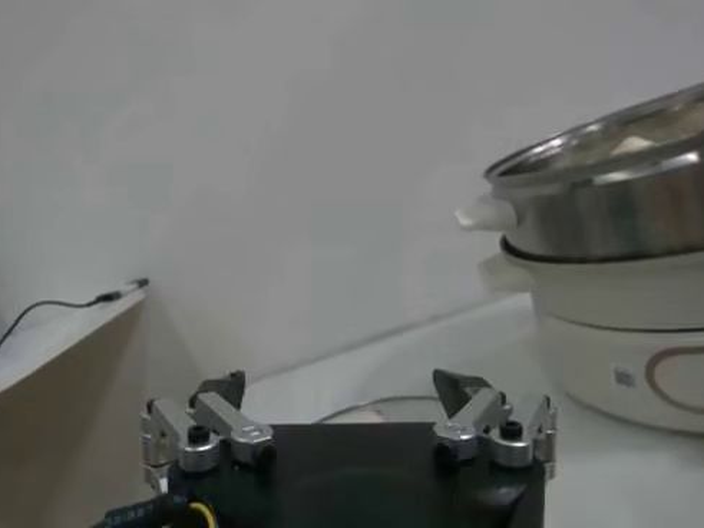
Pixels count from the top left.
is point x=551, y=492 more distant from the lens than point x=362, y=346
Answer yes or no.
no
how far apart point x=362, y=346 and point x=16, y=92
Reply in plain English.
The direct distance between point x=362, y=346 and point x=16, y=92 works out to 0.658 m.
For this image, determine the depth of point x=201, y=194. Reply in plain English.
The camera sees point x=201, y=194 at a depth of 0.708 m.
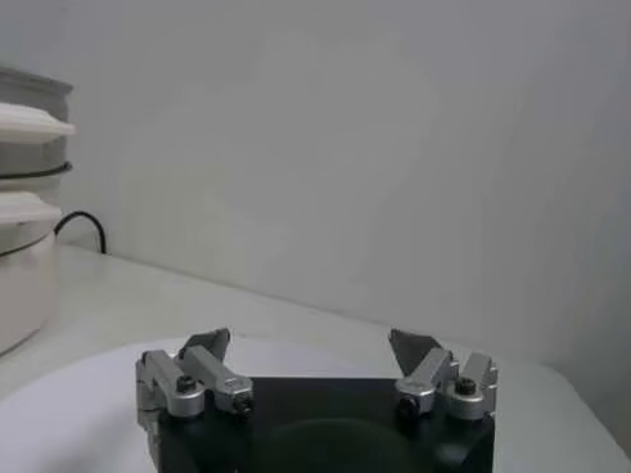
how far apart point x=379, y=345 and point x=314, y=117
Reply in plain English.
The direct distance between point x=379, y=345 and point x=314, y=117 works out to 0.278 m.
For this image, determine the depth of point x=564, y=179. Reply in plain English.
The camera sees point x=564, y=179 at a depth of 0.471 m.
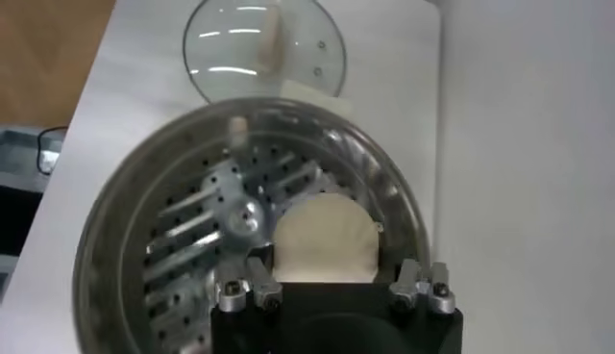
how far apart point x=172, y=307 and point x=596, y=203
Reply in plain English.
The direct distance between point x=172, y=307 and point x=596, y=203 works out to 0.413 m.
For this image, determine the depth of point x=435, y=326. Reply in plain English.
The camera sees point x=435, y=326 at a depth of 0.136 m.
